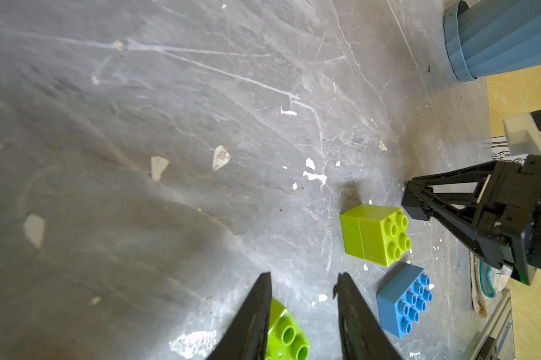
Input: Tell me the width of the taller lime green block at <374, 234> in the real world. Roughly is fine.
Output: Approx. 5 cm.
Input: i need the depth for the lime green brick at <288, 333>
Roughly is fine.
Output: Approx. 12 cm.
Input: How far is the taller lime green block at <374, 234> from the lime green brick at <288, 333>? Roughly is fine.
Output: Approx. 8 cm.
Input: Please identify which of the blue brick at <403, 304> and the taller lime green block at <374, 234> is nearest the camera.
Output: The taller lime green block.
